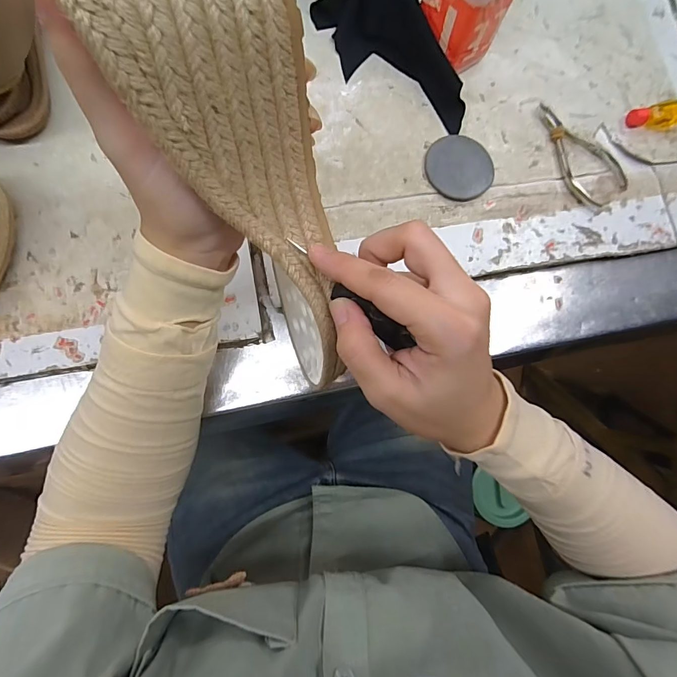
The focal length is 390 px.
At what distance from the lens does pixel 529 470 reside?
21.6 cm

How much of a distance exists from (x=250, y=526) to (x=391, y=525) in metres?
0.147

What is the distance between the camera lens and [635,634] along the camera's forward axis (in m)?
0.212

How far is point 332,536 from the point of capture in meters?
0.354

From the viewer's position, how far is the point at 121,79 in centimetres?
11.4

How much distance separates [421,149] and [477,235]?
0.087 m

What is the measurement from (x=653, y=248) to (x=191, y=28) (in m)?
0.388

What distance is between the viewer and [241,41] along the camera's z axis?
12.7 cm

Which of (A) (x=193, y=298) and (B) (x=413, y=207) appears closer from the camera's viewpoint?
(A) (x=193, y=298)

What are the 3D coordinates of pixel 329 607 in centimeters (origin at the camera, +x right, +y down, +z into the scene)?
(-0.6, 16.3, 23.9)

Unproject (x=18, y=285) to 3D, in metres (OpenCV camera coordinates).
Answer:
(-0.229, -0.039, 0.272)

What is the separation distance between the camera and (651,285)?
35.4 cm

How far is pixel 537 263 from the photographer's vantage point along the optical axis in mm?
326

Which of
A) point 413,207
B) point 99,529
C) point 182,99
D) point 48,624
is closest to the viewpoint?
point 182,99

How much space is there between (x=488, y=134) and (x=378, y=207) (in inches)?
4.82

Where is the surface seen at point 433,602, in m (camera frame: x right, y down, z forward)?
(0.060, 0.165, 0.247)

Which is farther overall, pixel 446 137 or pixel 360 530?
pixel 360 530

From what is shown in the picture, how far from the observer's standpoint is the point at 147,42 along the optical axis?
113 millimetres

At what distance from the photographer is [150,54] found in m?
0.115

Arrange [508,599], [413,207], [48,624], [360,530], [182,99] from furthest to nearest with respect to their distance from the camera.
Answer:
[360,530], [413,207], [508,599], [48,624], [182,99]

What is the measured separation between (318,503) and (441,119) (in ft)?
1.219

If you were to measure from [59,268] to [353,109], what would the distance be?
0.263m

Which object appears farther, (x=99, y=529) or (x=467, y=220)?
(x=467, y=220)
